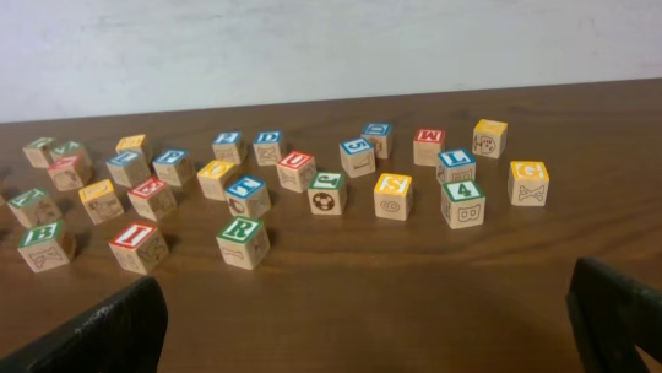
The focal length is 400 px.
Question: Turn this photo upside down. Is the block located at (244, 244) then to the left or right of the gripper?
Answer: Right

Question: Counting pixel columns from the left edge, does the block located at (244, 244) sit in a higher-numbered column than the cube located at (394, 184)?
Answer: No

